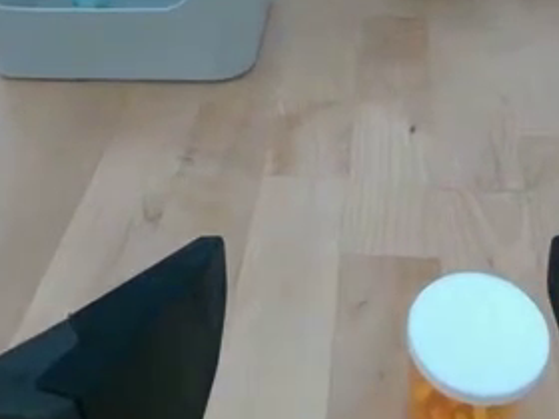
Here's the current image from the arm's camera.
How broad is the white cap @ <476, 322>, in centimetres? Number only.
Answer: 4.4
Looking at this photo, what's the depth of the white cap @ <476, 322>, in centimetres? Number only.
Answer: 20.8
